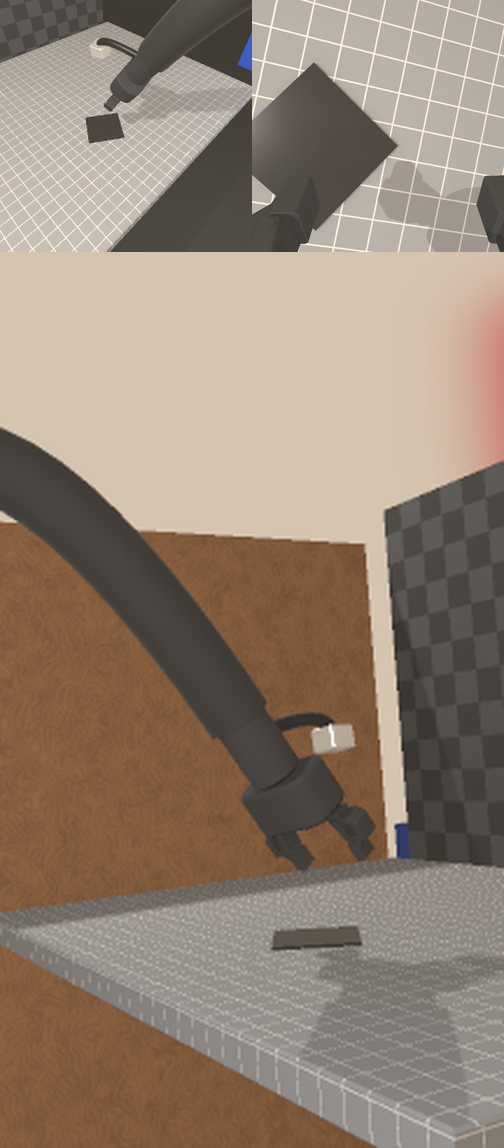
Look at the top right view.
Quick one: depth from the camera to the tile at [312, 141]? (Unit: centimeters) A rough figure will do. Approximately 18 centimeters.
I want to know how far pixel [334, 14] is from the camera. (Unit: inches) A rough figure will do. Approximately 7 inches.
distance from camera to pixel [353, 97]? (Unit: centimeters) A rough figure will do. Approximately 18 centimeters.
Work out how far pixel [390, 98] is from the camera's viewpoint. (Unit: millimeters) Approximately 183 millimeters.
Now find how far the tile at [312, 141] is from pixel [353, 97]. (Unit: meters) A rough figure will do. Approximately 0.04 meters.
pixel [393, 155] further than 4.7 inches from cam Yep.
